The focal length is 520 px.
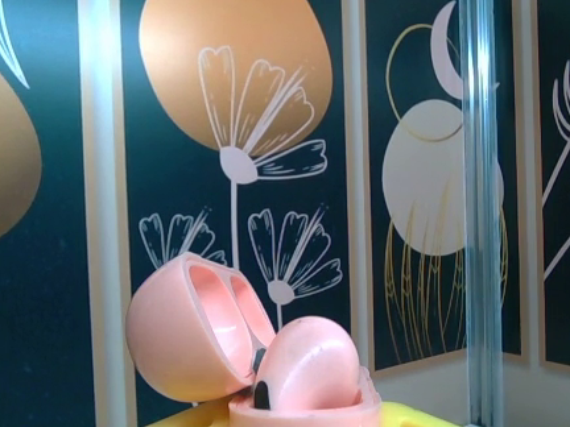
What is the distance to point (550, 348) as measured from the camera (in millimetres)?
784

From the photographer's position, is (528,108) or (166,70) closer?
(166,70)

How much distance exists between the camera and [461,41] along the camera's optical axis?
88.0 centimetres

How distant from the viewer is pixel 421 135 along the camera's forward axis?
82.3cm

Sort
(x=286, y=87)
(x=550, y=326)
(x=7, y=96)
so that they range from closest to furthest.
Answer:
1. (x=7, y=96)
2. (x=286, y=87)
3. (x=550, y=326)

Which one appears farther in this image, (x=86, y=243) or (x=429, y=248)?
(x=429, y=248)

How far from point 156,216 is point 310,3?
1.186 ft

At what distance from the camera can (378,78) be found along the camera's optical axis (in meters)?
0.778

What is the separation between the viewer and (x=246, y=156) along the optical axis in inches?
25.84

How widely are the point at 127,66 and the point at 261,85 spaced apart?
169 mm

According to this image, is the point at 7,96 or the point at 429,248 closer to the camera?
the point at 7,96

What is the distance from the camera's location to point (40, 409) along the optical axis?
521mm

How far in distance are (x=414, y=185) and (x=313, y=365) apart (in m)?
0.771

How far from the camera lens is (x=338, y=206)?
731 mm

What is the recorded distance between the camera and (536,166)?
0.805m

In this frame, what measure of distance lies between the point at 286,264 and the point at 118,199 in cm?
23.0

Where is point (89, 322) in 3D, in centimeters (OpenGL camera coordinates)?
(-20.6, -11.5, -55.0)

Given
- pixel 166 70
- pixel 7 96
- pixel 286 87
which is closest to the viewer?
pixel 7 96

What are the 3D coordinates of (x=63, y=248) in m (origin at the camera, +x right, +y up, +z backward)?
(-0.226, -0.036, -0.540)

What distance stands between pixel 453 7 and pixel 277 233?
20.07 inches

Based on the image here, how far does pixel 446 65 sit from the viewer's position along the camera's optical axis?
860mm

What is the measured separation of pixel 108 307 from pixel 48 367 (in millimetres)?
82

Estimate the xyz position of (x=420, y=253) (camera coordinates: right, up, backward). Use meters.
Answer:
(0.214, -0.064, -0.817)
